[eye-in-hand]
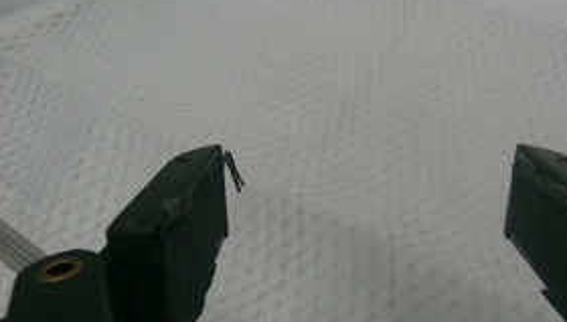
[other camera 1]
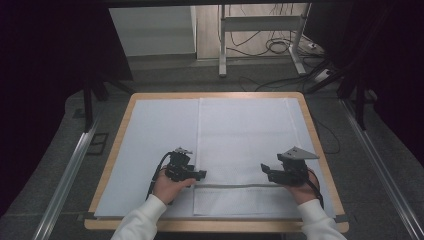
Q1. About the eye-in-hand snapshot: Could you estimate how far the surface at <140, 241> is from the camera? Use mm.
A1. 72 mm

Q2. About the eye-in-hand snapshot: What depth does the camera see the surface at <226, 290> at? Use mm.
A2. 161 mm

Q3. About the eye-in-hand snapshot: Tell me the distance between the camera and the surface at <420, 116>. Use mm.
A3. 198 mm

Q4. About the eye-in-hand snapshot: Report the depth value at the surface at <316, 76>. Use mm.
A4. 220 mm

